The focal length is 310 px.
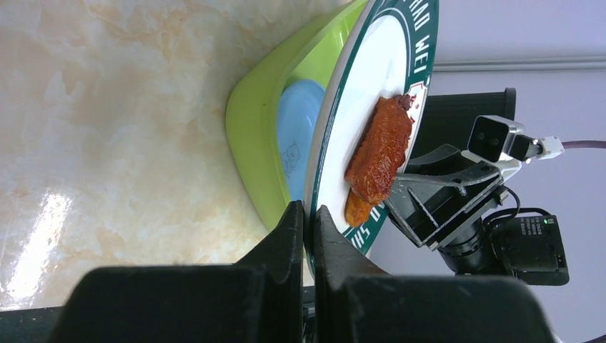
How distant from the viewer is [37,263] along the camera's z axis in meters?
0.189

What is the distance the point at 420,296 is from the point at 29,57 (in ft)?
0.767

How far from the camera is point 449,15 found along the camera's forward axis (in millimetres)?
776

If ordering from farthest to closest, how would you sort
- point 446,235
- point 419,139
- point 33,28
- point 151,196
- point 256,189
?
1. point 419,139
2. point 256,189
3. point 446,235
4. point 151,196
5. point 33,28

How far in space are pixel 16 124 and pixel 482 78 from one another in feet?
3.394

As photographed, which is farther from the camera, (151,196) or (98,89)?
(151,196)

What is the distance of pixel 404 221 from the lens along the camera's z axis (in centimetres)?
27.4

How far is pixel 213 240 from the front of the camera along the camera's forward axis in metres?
0.321

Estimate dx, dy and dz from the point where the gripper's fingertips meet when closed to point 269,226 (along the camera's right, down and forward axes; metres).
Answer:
(-0.045, 0.045, 0.217)

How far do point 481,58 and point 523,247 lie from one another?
773 mm

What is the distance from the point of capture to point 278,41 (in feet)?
1.223

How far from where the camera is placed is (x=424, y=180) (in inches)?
10.28

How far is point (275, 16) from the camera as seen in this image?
36.0cm

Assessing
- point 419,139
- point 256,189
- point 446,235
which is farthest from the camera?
point 419,139

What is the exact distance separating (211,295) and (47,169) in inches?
8.52

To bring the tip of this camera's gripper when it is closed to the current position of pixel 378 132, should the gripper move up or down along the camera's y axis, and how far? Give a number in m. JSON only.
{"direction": "up", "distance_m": 0.045}

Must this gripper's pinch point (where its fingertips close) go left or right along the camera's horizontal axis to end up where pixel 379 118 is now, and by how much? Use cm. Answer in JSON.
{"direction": "right", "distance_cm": 4.8}

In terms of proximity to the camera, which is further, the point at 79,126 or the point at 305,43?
the point at 305,43

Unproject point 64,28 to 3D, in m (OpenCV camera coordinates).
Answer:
(-0.148, -0.087, 0.185)

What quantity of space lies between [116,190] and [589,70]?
108.3cm

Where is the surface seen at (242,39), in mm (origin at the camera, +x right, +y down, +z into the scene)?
(-68, -136, 318)

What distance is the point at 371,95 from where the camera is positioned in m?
0.203

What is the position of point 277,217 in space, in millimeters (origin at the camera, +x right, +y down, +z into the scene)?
(-32, 48, 327)

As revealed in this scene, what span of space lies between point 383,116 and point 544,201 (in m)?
0.784

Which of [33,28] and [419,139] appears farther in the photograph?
[419,139]

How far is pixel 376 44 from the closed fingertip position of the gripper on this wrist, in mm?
109

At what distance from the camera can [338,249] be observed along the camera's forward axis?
0.090m
